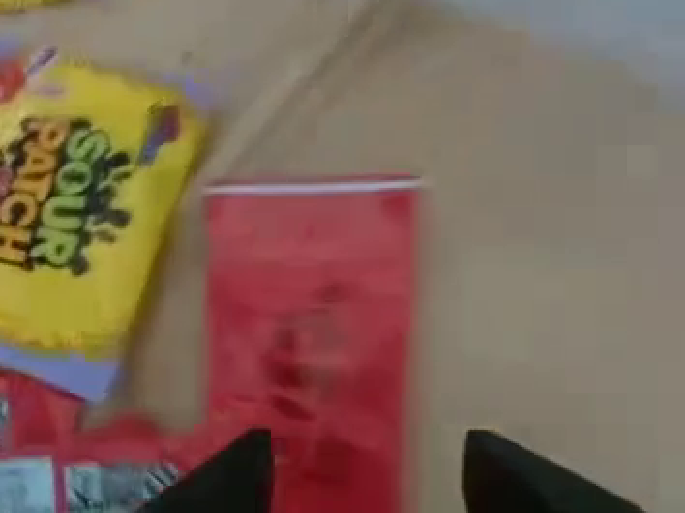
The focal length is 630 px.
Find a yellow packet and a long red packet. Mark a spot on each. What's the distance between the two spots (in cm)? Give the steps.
Yellow packet: at (45, 204), depth: about 15.4 cm
Long red packet: at (316, 359), depth: about 13.7 cm
Difference across the image: about 7.6 cm
Depth difference = 15.4 - 13.7 = 1.7 cm
Total distance = sqrt(difference across the image^2 + depth difference^2) = sqrt(7.6^2 + 1.7^2) = 7.8 cm
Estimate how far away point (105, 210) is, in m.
0.15
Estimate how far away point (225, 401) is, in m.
0.14
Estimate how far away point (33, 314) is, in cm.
15.2
